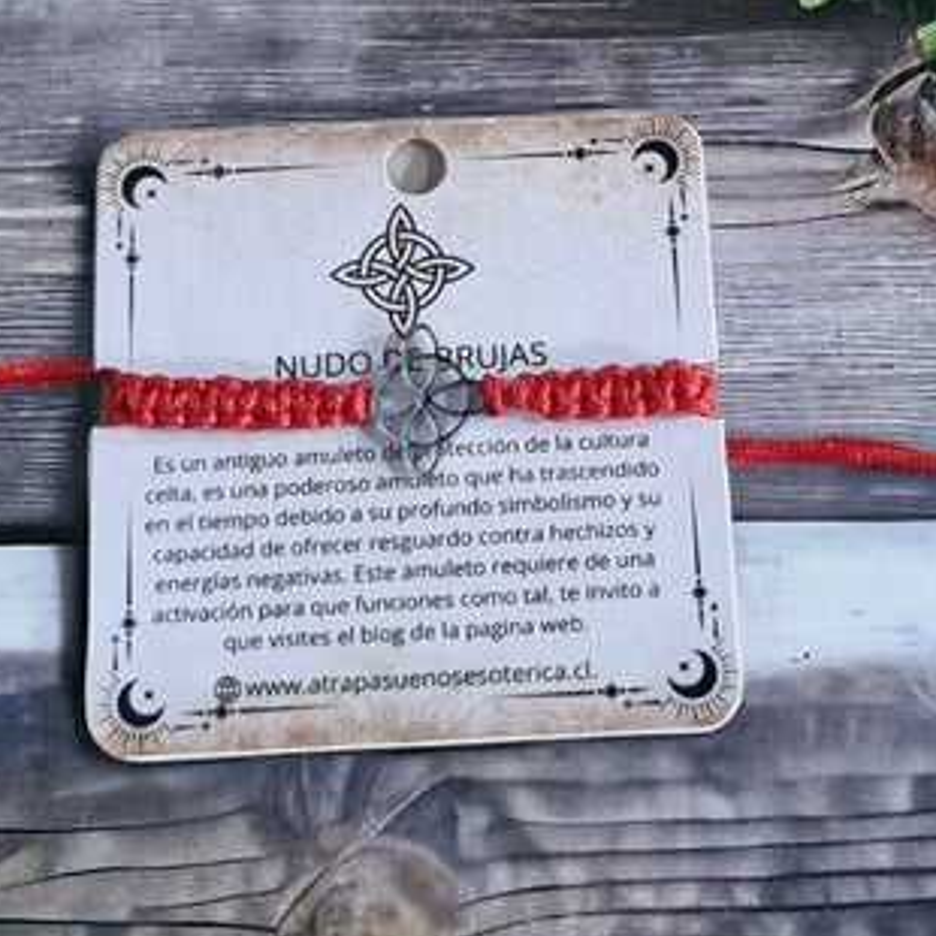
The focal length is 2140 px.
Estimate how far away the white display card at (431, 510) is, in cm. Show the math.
Opposite edges: (87, 436), (725, 436)
True size ≈ 7.2 cm
Size in pixels = 725 - 87 = 638 px
Depth = focal length × true size / size in pixels = 2140 × 7.2 / 638 = 24.2 cm
